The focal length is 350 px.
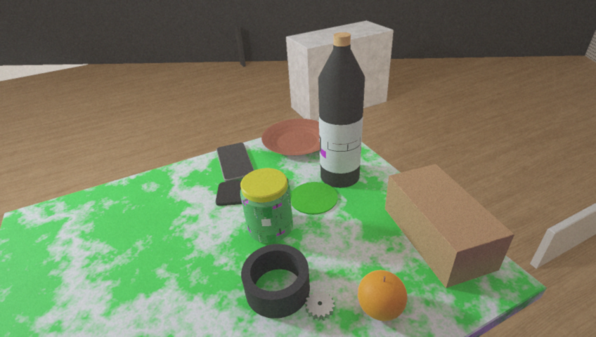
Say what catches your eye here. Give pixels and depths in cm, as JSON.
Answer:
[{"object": "plate", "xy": [292, 137], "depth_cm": 94.4}, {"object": "gear", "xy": [320, 305], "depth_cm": 53.1}, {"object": "bottle", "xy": [341, 114], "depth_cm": 66.4}, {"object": "box", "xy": [446, 225], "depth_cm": 54.9}]

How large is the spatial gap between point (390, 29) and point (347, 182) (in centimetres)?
231.5

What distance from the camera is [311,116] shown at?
276.6 cm

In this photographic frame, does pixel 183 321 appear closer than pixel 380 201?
Yes

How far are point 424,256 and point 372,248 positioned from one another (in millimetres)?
86

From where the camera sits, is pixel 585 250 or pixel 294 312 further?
pixel 585 250

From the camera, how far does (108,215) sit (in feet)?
2.423

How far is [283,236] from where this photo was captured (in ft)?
2.126

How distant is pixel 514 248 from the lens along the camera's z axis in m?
1.709

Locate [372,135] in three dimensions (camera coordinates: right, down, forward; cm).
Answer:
(54.8, -24.7, 262.1)

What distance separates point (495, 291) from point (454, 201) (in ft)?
0.490

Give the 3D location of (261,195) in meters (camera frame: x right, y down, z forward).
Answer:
(-0.061, 0.045, 0.586)

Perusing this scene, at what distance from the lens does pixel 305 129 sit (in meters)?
0.967

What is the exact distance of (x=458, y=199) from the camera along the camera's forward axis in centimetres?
59.5

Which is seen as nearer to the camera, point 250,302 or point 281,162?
point 250,302

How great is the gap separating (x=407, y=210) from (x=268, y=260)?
0.254 metres

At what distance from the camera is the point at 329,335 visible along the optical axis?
50.4 centimetres

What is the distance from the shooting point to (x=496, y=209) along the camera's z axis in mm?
1926
